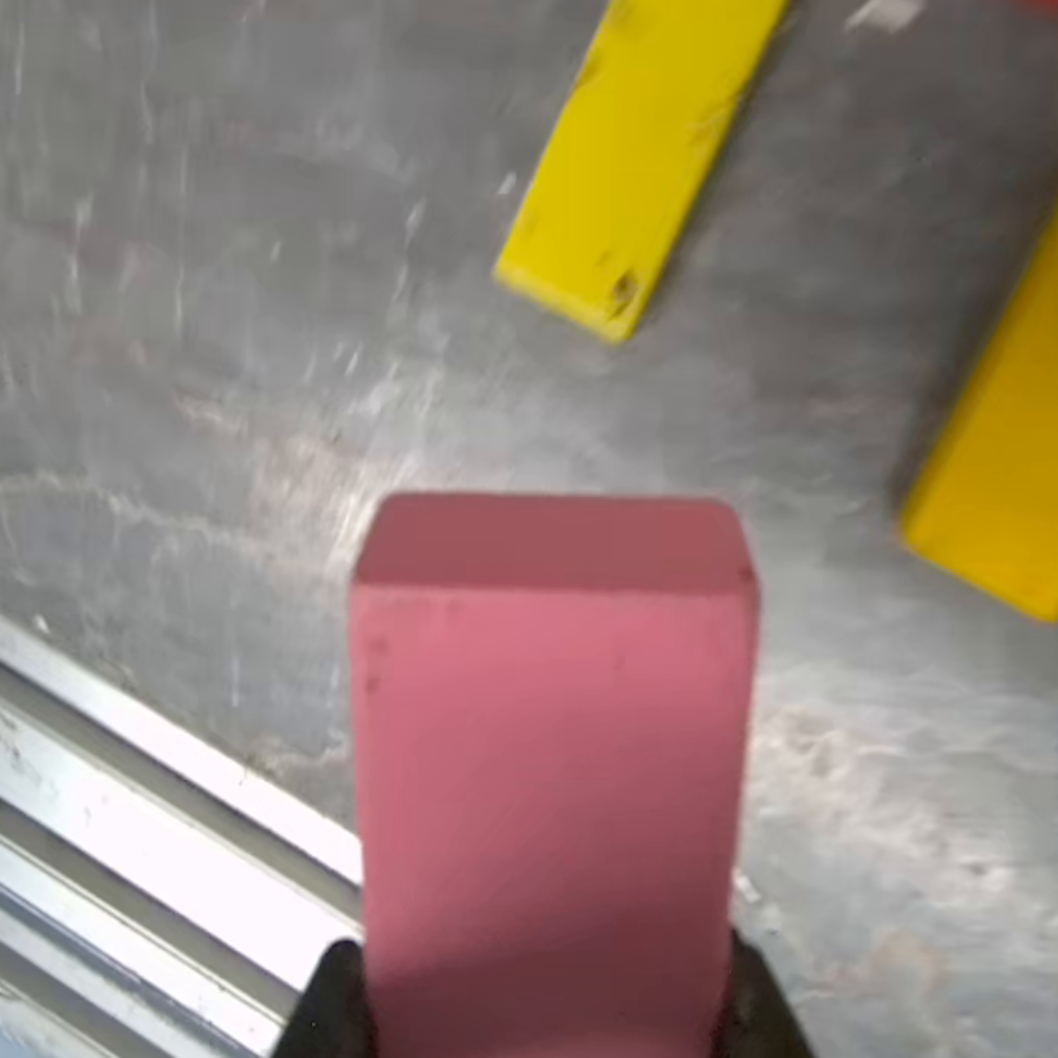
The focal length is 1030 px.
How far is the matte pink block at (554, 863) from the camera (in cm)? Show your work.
Real span ≈ 2.8 cm
Edges: (364, 858), (732, 868)
Apparent span = √((732 − 364)² + (868 − 858)²) = 368 px
Depth = focal length × real span / apparent span = 1030 × 2.8 / 368 = 7.8 cm
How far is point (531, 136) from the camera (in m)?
0.210
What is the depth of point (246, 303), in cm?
22.6
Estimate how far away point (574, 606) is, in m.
0.072
